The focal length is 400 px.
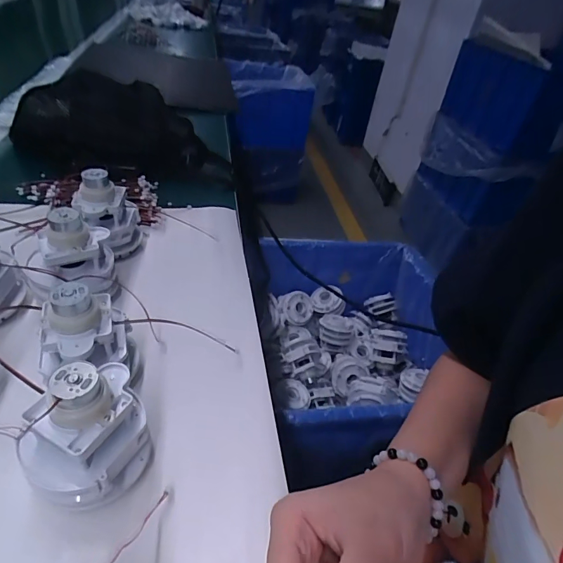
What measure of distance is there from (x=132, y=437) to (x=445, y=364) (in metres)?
0.244

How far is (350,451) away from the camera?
619 mm

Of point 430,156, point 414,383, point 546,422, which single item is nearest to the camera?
point 546,422

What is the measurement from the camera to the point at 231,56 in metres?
2.404

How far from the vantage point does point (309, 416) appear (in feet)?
1.666

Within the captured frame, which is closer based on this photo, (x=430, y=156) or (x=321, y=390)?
(x=321, y=390)

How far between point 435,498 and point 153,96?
57.2 centimetres

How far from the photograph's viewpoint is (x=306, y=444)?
1.867ft

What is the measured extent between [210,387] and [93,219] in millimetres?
202

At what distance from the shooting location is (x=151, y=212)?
0.485 m

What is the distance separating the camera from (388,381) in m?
0.741

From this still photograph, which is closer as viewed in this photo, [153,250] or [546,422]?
[546,422]

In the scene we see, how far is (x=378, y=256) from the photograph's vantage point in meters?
0.875

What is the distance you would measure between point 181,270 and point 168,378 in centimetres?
14.7

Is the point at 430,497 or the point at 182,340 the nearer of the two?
the point at 430,497

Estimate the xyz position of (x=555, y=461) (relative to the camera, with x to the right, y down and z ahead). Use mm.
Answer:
(136, 89, 197)

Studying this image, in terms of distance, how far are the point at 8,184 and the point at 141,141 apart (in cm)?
17.6

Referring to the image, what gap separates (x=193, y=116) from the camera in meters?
0.776

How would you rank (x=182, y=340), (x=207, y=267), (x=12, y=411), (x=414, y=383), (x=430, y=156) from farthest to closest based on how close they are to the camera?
(x=430, y=156) → (x=414, y=383) → (x=207, y=267) → (x=182, y=340) → (x=12, y=411)

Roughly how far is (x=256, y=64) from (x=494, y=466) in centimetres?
239.2

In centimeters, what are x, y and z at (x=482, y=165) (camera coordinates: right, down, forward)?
(84.7, -48.8, 168.7)

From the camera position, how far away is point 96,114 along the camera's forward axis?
55.8 cm

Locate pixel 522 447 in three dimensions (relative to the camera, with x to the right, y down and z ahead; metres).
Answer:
(0.130, 0.090, 0.215)
